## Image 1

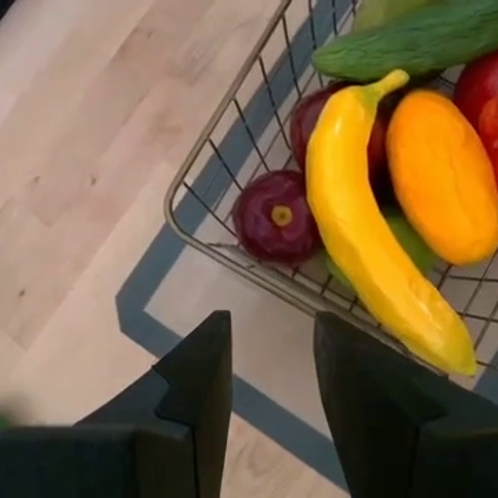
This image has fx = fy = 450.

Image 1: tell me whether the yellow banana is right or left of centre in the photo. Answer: right
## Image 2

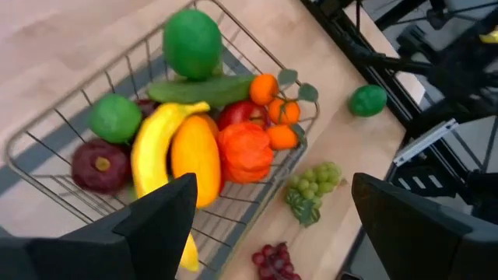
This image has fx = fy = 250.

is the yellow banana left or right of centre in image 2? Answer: left
